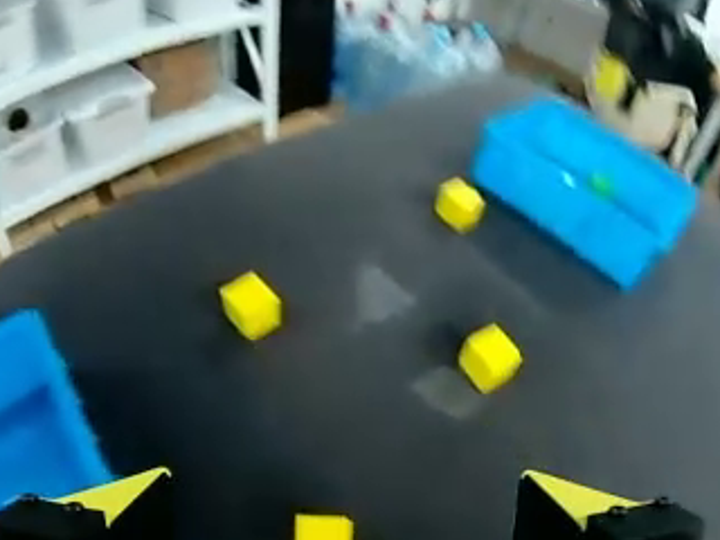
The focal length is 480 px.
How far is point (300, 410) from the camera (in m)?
0.323
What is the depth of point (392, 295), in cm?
39.7
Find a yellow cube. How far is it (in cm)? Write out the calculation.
Pixel: (248, 304)
Edge pixels: (232, 282), (272, 331)
Span in the image = sqrt((272 - 232)**2 + (331 - 282)**2) = 63 px
Physical span ~ 4.8 cm
Distance from the camera = focal length * physical span / span in the image = 480 * 4.8 / 63 = 36.6 cm
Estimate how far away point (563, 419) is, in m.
0.332
